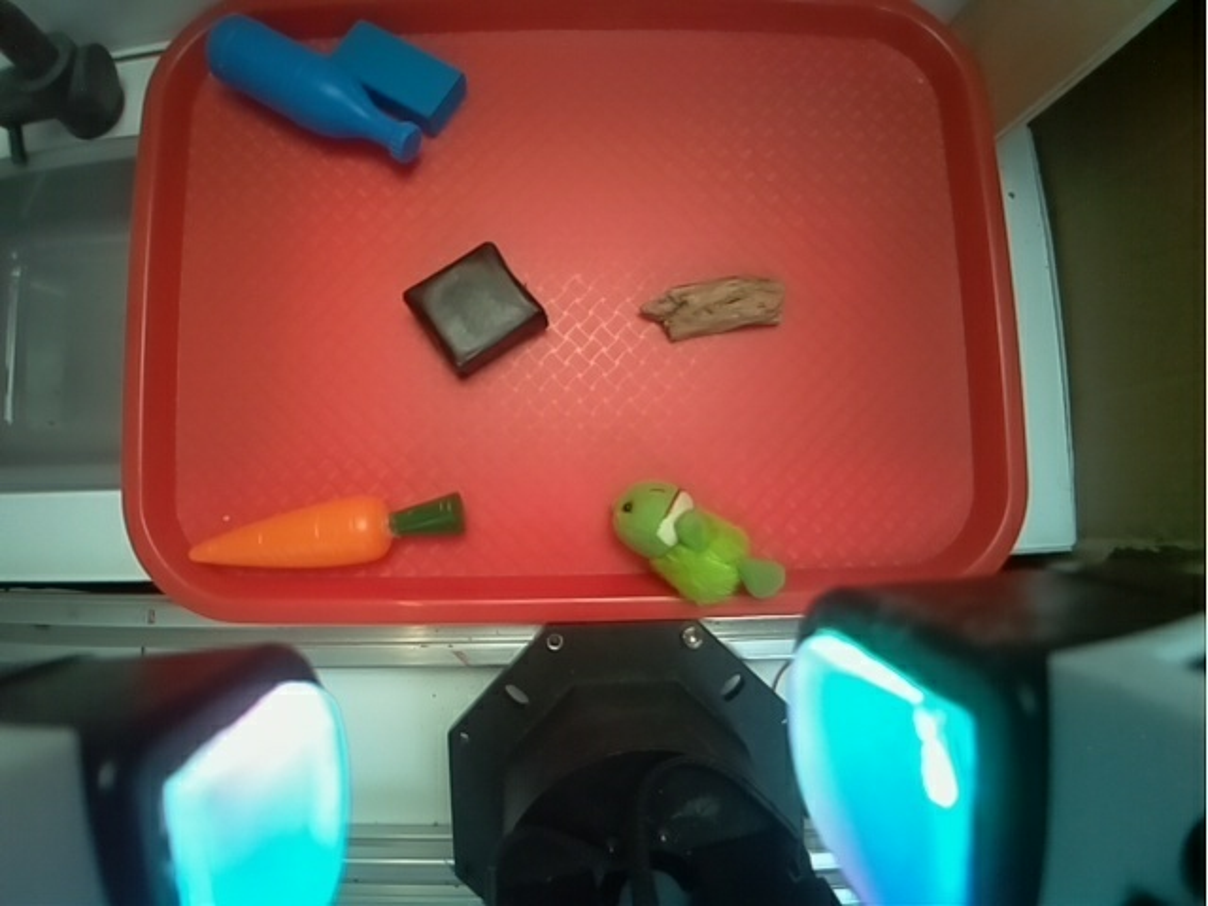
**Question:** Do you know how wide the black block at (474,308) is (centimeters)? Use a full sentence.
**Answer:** To grasp the black block at (474,308), the gripper must open about 4.5 centimeters.

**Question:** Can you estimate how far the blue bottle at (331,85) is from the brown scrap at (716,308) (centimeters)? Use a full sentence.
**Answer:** Measured point to point, the brown scrap at (716,308) and the blue bottle at (331,85) are 20.1 centimeters apart.

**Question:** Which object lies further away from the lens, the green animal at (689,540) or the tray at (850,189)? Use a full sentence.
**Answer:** Of the pair the green animal at (689,540) and the tray at (850,189), the one farther out is the tray.

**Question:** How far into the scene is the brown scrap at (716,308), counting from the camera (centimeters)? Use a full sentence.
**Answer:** In camera coordinates, the brown scrap at (716,308) has a depth of 28.2 centimeters.

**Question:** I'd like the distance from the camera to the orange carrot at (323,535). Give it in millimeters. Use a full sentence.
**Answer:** From the lens, the orange carrot at (323,535) is about 267 millimeters away.

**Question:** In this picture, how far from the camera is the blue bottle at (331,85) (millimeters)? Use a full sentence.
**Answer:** From where the picture was taken, the blue bottle at (331,85) is about 269 millimeters away.

